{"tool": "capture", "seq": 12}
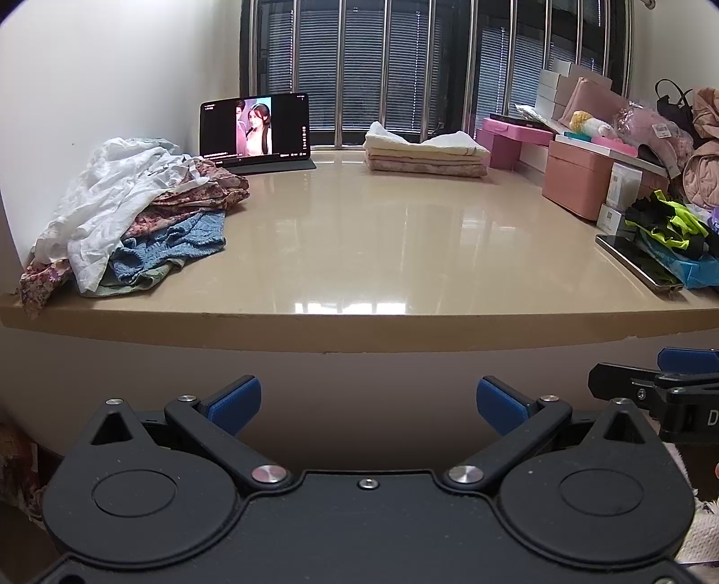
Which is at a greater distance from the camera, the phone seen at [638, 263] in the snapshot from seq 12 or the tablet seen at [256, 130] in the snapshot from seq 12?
tablet
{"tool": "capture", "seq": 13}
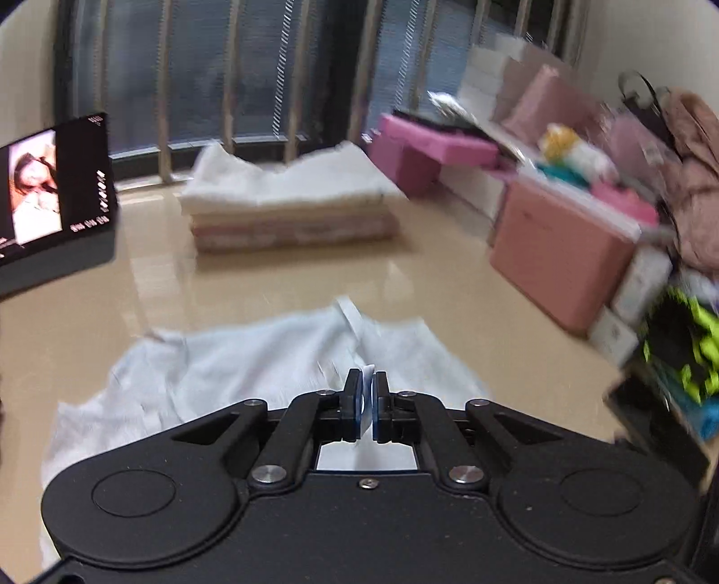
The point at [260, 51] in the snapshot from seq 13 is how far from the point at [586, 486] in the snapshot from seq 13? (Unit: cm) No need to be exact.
71
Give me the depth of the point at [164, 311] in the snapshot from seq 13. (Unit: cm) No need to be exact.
29
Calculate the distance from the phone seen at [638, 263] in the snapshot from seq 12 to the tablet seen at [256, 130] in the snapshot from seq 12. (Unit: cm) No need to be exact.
86
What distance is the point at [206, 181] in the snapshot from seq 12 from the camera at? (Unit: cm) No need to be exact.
43
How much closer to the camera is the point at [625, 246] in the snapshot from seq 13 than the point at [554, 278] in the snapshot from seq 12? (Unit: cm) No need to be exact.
7
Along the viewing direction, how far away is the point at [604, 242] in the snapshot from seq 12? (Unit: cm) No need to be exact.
42
